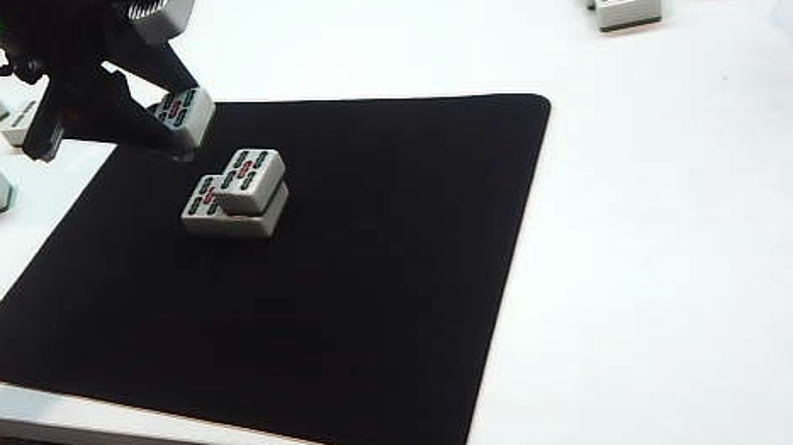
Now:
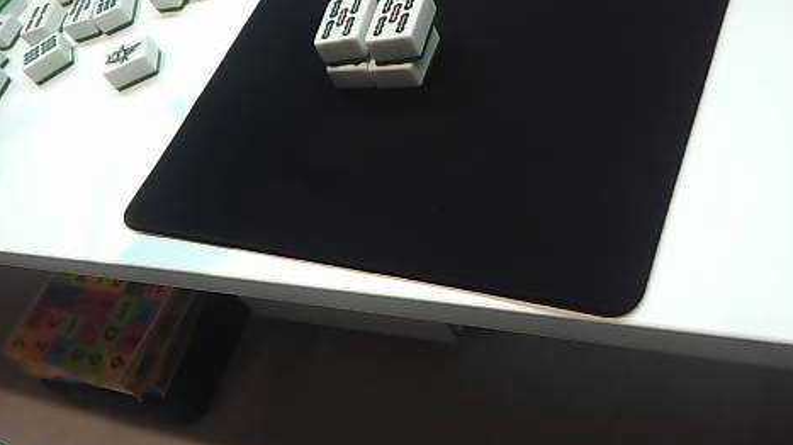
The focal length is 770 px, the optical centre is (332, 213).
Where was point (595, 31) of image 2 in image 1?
[423, 196]
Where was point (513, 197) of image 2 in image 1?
[350, 349]
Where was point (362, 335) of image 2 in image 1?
out of view
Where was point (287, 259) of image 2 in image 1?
[130, 408]
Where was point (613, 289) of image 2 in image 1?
[439, 440]
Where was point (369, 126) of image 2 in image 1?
[218, 274]
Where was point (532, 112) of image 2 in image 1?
[369, 268]
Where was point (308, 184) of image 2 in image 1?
[155, 330]
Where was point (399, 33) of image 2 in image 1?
[244, 190]
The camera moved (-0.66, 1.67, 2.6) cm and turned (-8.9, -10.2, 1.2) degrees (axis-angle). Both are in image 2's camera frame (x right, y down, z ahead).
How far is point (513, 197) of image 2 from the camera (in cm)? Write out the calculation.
In image 1: (350, 349)
Lens distortion: small
Without the rotation = (350, 349) rotated by (8.9, 10.2, -1.2) degrees = (490, 227)
Disparity in y = 227 - 197 = 30 px
Pixels from centre = 227 - 213 = 14 px
Depth = (focal length × move down - pixels from centre × move ahead) / disparity = (770 × 1.67 - 14 × 2.6) / 30 = (1285.9 - 36.4) / 30 = 1249.5 / 30 = 41.6 cm
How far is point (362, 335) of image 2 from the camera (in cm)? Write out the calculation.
In image 1: out of view, so can't triangulate
Depth by eye ≈ 141.5 cm
